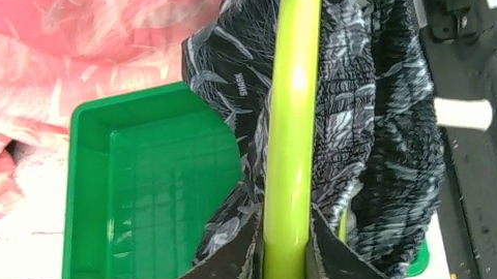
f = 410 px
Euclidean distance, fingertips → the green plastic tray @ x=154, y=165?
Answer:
About 0.398 metres straight-line.
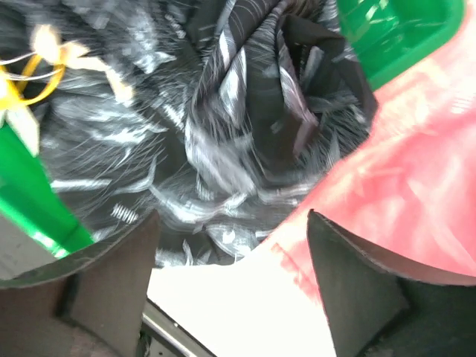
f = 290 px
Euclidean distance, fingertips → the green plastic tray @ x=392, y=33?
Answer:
About 0.203 metres straight-line.
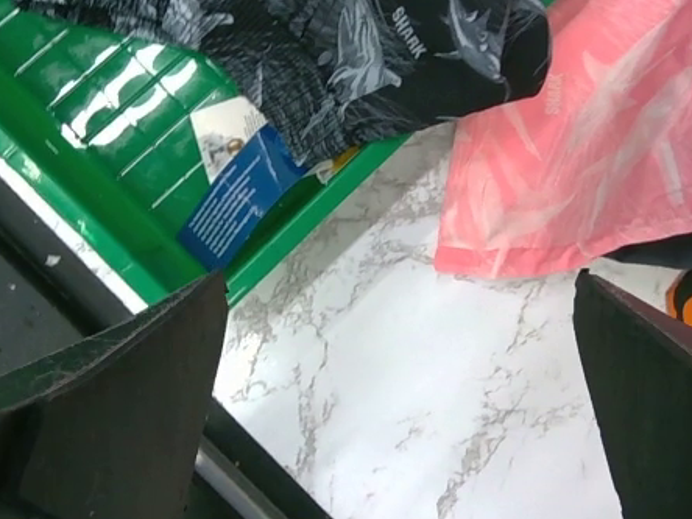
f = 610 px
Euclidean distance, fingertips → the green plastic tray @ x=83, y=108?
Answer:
About 0.276 metres straight-line.
